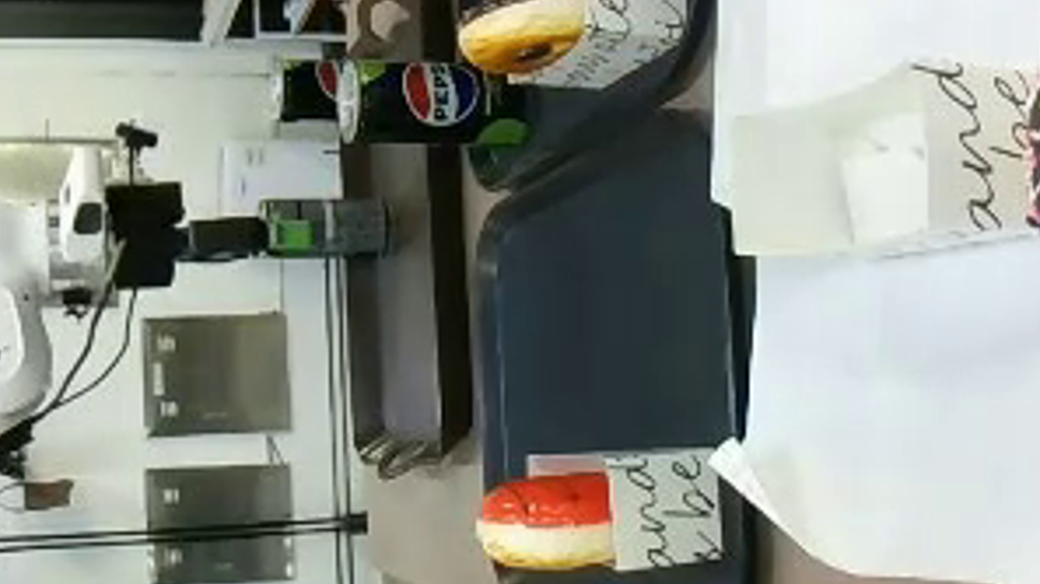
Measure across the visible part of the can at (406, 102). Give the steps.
Physical span ~ 12.1 cm
Edges: (337, 101), (526, 106)
Apparent span = sqrt((526 - 337)**2 + (106 - 101)**2) = 189 px
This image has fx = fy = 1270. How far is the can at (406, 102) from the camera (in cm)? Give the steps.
Depth = focal length * physical span / apparent span = 1270 * 12.1 / 189 = 81.3 cm
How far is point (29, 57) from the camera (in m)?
3.99
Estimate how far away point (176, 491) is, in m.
4.21
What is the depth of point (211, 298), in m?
4.28
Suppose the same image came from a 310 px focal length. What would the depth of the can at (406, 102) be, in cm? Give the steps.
Depth = focal length * physical span / apparent span = 310 * 12.1 / 189 = 19.8 cm
